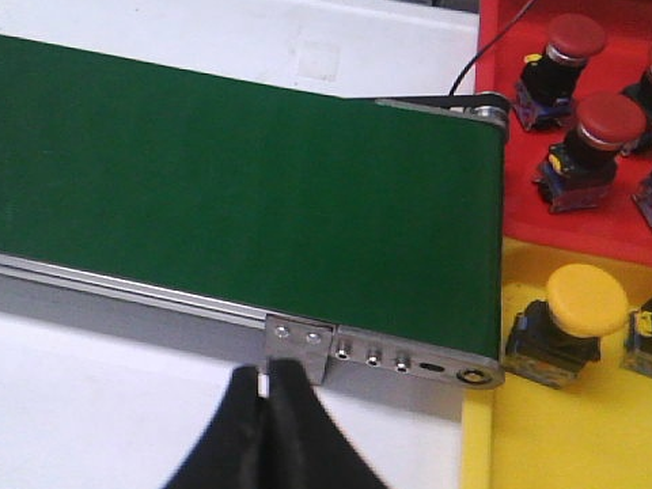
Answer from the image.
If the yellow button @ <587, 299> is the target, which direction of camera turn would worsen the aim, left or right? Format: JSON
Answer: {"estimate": "left"}
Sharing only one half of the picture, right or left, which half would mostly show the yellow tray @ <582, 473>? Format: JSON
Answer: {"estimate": "right"}
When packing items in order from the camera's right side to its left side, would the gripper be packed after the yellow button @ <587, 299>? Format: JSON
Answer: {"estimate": "yes"}
